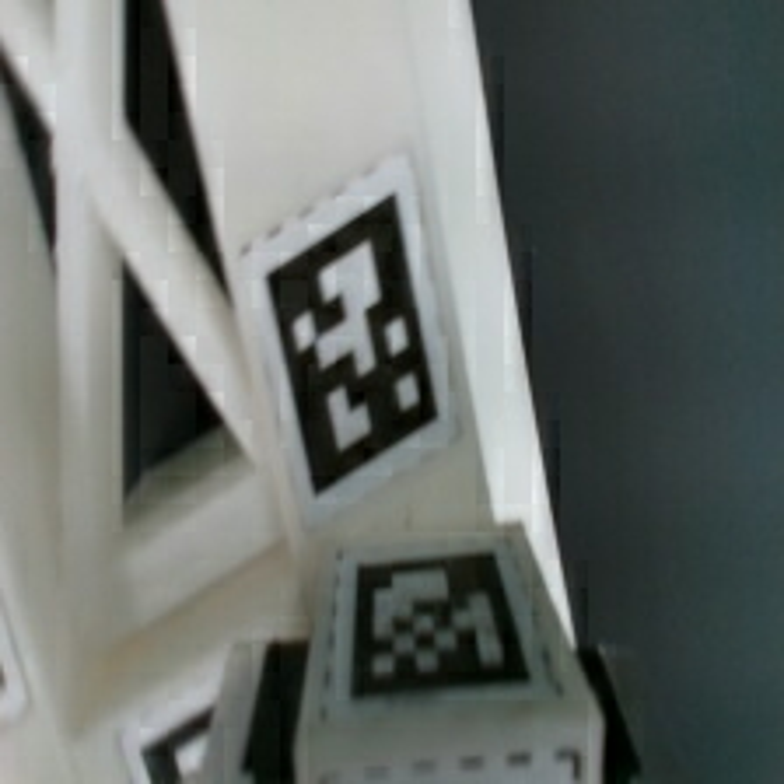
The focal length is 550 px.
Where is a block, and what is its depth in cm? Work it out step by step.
Pixel: (477, 680)
Edge pixels: (313, 656), (572, 656)
Apparent span = 572 − 313 = 259 px
Actual span ≈ 3.0 cm
Distance from the camera = focal length × actual span / apparent span = 550 × 3.0 / 259 = 6.4 cm
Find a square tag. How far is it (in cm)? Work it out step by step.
Pixel: (344, 299)
Edge pixels: (264, 358), (439, 323)
Apparent span = √((439 − 264)² + (358 − 323)²) = 178 px
Actual span ≈ 2.7 cm
Distance from the camera = focal length × actual span / apparent span = 550 × 2.7 / 178 = 8.3 cm
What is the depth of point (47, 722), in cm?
8.9
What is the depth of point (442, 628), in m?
0.068
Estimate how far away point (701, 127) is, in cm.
17.5
